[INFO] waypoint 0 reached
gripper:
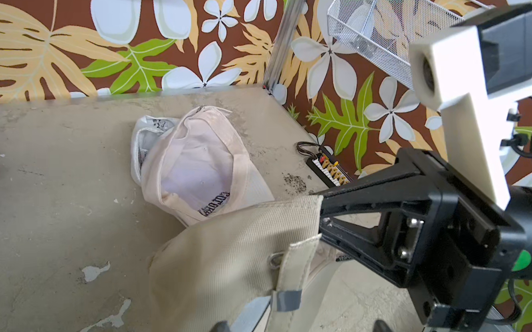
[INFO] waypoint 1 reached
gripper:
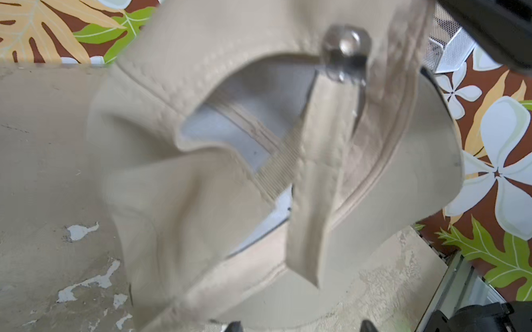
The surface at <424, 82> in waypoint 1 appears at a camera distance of 0.111 metres.
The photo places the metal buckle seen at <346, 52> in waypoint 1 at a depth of 0.095 metres.
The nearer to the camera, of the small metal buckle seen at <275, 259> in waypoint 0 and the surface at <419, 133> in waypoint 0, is the small metal buckle seen at <275, 259> in waypoint 0.
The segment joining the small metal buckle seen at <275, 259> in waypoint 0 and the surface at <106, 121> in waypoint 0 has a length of 0.530 metres.
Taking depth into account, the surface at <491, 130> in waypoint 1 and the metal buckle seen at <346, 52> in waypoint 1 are 0.569 metres apart.
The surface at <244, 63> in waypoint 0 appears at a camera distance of 0.820 metres.
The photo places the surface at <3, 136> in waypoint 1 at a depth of 0.416 metres.
